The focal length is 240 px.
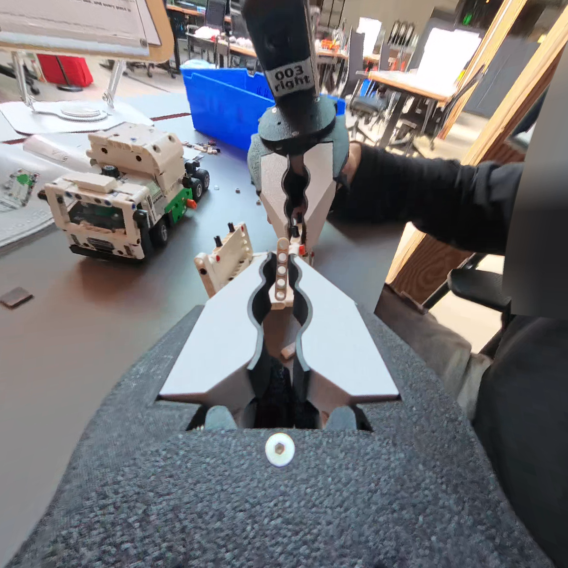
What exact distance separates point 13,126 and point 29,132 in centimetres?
3.5

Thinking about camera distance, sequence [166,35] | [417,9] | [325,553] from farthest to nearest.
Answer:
1. [417,9]
2. [166,35]
3. [325,553]

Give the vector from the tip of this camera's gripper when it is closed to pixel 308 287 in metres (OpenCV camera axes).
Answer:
(0.011, 0.016, -0.045)

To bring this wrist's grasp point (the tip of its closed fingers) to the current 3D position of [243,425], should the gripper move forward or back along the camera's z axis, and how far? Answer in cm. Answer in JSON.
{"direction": "back", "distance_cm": 4.1}

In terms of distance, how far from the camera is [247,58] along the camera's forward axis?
283.5 centimetres

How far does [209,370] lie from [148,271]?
21.7cm

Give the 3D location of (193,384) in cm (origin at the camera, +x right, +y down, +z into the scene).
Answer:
(-2.5, 2.8, 6.6)

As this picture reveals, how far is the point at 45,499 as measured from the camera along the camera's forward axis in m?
0.13

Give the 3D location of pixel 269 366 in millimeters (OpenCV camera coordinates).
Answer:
(-6, 31, 89)

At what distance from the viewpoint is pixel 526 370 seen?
0.913ft

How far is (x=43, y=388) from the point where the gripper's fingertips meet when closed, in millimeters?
186

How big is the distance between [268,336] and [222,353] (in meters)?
0.15

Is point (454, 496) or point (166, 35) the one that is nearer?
point (454, 496)

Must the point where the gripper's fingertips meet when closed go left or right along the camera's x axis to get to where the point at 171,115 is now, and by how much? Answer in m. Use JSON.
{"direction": "left", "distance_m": 0.275}

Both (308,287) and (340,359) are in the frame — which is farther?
(308,287)

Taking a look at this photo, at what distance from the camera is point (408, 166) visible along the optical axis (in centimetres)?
32.2

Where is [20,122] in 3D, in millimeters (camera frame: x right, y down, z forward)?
(-451, -276, 408)

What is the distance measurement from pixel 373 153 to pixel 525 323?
0.985 ft

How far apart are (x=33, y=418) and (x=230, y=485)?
0.19m

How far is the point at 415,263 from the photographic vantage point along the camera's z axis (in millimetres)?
854

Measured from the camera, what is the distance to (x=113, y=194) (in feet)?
0.67

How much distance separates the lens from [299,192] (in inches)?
9.72

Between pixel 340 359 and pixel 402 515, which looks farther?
pixel 340 359

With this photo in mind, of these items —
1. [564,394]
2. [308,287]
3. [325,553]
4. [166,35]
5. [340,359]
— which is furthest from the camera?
[166,35]

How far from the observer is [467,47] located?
268.0 cm

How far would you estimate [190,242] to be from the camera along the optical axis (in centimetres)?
28.9

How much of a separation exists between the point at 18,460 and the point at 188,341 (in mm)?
158
